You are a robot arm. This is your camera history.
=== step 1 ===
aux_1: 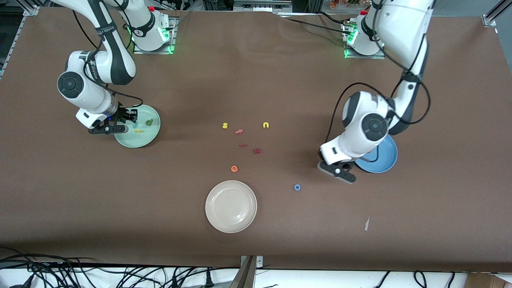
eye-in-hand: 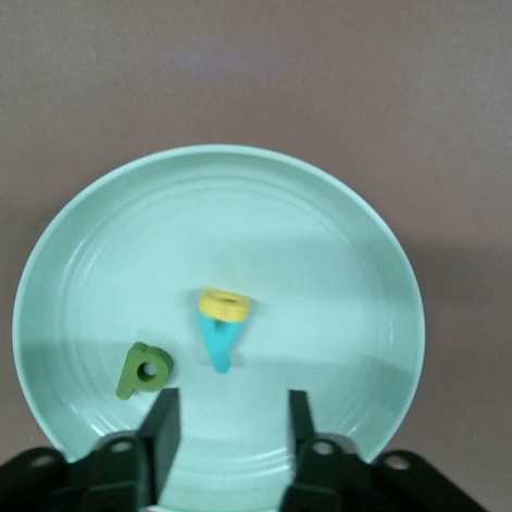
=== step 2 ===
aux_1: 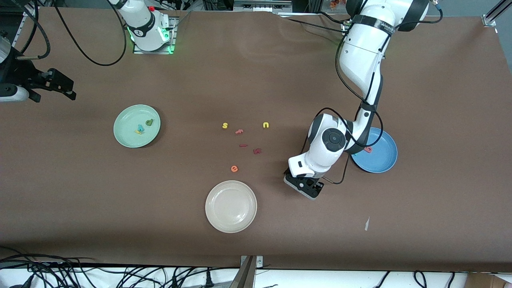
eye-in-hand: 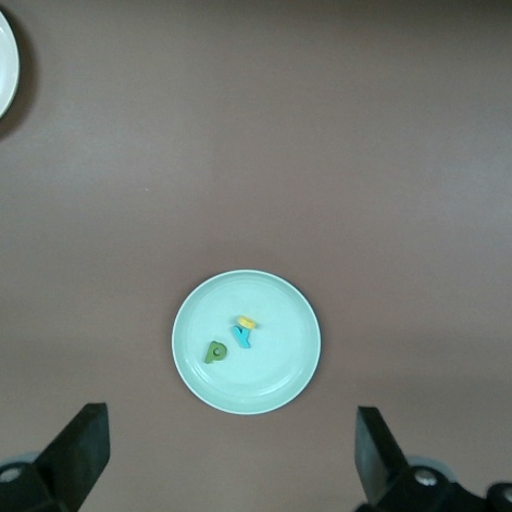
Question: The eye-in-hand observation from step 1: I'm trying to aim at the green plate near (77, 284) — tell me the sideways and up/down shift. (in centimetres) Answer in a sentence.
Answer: The in-plane displacement between the gripper axis and the green plate near (77, 284) amounts to 8.0 cm left and 4.4 cm up.

